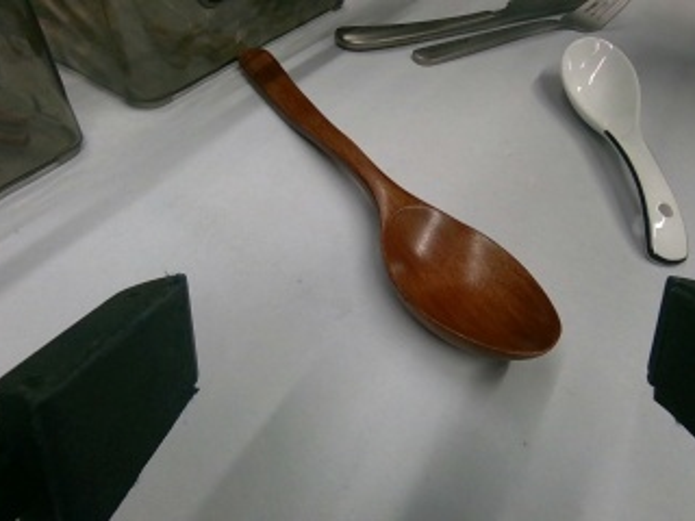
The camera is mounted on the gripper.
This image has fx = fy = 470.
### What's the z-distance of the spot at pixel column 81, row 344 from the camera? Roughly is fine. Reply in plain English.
Somewhere near 6 cm.

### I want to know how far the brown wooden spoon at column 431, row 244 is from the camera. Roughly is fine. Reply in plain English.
15 cm.

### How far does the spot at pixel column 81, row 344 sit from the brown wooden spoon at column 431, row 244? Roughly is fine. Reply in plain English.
Somewhere around 11 cm.

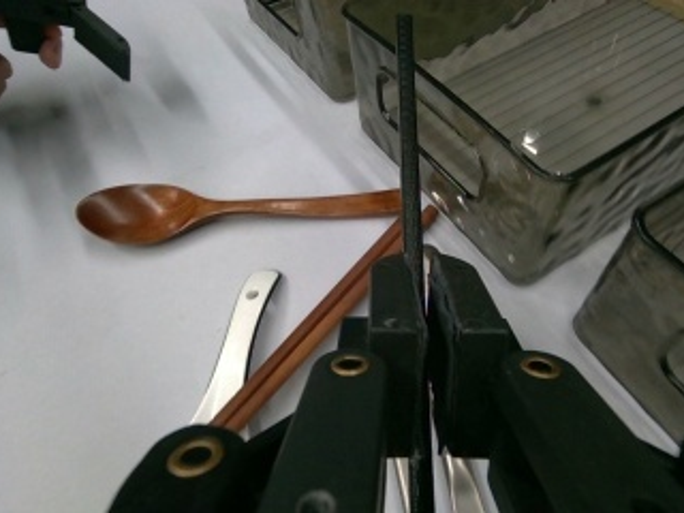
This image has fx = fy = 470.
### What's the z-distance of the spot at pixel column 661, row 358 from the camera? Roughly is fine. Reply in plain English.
Somewhere near 15 cm.

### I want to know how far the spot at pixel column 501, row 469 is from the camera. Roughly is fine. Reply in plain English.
7 cm.

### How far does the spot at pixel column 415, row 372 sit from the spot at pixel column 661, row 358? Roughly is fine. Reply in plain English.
Somewhere around 13 cm.

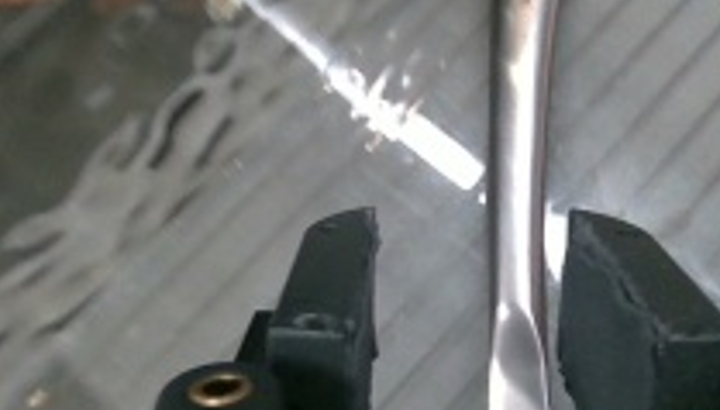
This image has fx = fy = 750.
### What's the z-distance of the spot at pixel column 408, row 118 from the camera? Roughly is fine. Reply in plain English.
Somewhere near 16 cm.

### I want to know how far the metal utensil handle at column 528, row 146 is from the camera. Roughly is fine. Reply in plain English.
16 cm.

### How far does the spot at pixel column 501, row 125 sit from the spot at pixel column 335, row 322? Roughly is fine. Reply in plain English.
Somewhere around 10 cm.

